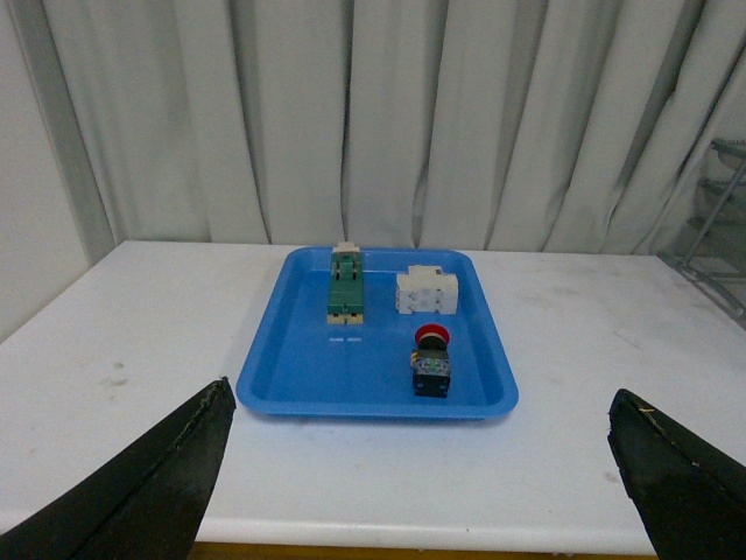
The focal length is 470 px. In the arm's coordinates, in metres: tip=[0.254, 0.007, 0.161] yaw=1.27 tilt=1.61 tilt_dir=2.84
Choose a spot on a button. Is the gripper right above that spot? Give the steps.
Button: pixel (431, 363)
Spot straight below the gripper: below the picture
Error right in the picture: about 0.056 m
Error up in the picture: about 0.298 m
Picture right, in the arm's axes = (cos(yaw), sin(yaw)) = (cos(1.27), sin(1.27)) = (0.296, 0.955)
Picture up, in the arm's axes = (-sin(yaw), cos(yaw)) = (-0.955, 0.296)
Move = error right * picture right + error up * picture up = 0.056 * (0.296, 0.955) + 0.298 * (-0.955, 0.296) = (-0.268, 0.142) m
Goal = tip + move = (0.254, 0.007) + (-0.268, 0.142) = (-0.014, 0.149) m
Distance to move = sqrt((-0.268)^2 + 0.142^2) = 0.303 m
Lined up (within 0.02 m)? 0.303 >= 0.02, so no
